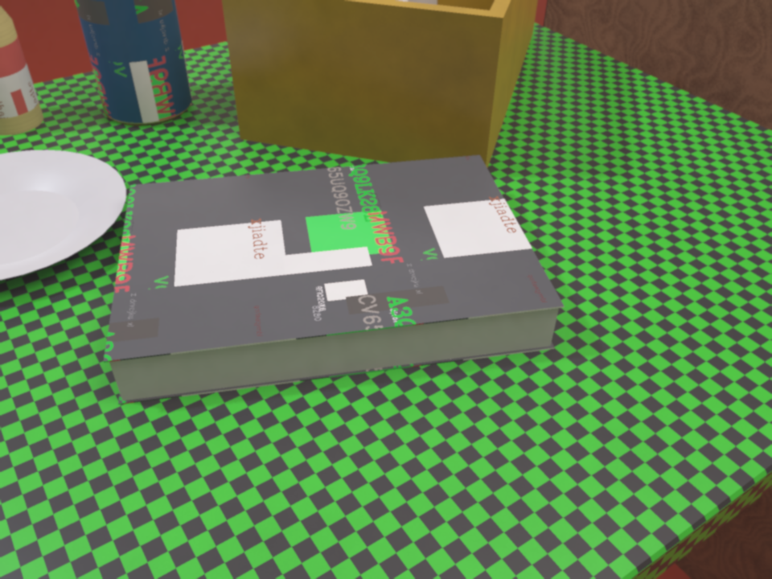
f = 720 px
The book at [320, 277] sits 0.400 metres from the camera.
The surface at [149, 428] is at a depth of 0.359 metres.
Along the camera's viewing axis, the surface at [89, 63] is 2.644 metres out.
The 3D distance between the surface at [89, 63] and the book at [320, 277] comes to 2.613 metres.
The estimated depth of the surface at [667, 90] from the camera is 0.662 metres.
